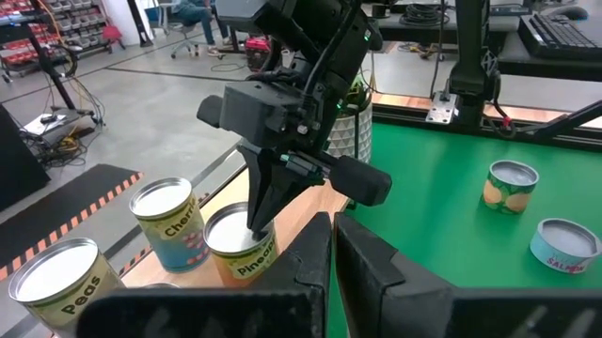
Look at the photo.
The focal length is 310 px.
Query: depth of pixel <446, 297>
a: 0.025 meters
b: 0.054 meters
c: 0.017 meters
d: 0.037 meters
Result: d
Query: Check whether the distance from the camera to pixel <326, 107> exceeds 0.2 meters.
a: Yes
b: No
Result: a
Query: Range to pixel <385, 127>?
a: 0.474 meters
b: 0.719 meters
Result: b
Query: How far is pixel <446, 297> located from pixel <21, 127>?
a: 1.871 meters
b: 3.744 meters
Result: b
